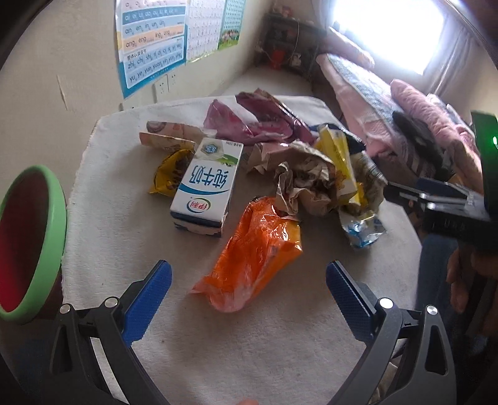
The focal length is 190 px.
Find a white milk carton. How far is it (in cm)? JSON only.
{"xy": [207, 187], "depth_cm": 18.1}
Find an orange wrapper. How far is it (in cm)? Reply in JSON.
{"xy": [255, 259], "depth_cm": 13.6}
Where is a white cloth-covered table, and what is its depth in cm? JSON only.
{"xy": [103, 237], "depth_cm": 16.7}
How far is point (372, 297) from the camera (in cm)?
6.8
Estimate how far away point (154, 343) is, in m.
0.13
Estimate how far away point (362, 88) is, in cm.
58.7
